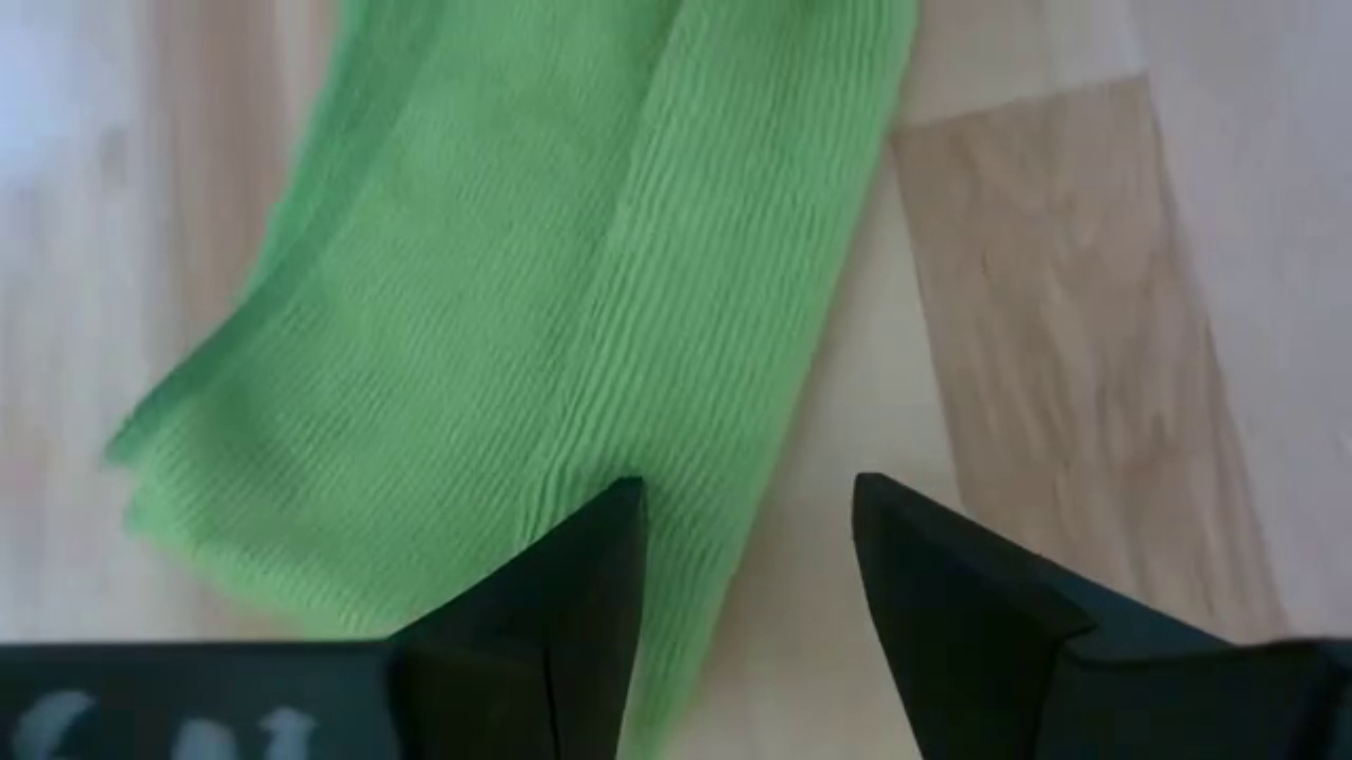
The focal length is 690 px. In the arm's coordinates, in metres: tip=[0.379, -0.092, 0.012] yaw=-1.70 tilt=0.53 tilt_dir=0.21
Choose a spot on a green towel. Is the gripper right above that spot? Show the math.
Green towel: at (522, 328)
Where the gripper would land: (750, 504)
Offset right in the image: about -0.045 m
Offset up in the image: about 0.034 m
Image right, in the arm's axes = (cos(yaw), sin(yaw)) = (cos(-1.70), sin(-1.70)) = (-0.129, -0.992)
Image up, in the arm's axes = (-sin(yaw), cos(yaw)) = (0.992, -0.129)
Move = offset right * image right + offset up * image up = -0.045 * (-0.129, -0.992) + 0.034 * (0.992, -0.129) = (0.040, 0.040) m
Goal = tip + move = (0.379, -0.092) + (0.040, 0.040) = (0.419, -0.052) m
Length of the move = sqrt(0.040^2 + 0.040^2) = 0.057 m
Lined up (within 0.02 m)? 0.057 >= 0.02, so no
